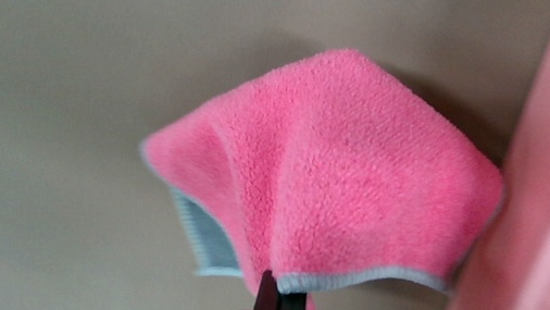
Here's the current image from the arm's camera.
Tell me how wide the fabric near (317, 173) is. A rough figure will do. The physical width of the fabric near (317, 173) comes out to 0.09 m.
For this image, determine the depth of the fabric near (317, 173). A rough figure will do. From the lens, the fabric near (317, 173) is about 0.16 m away.
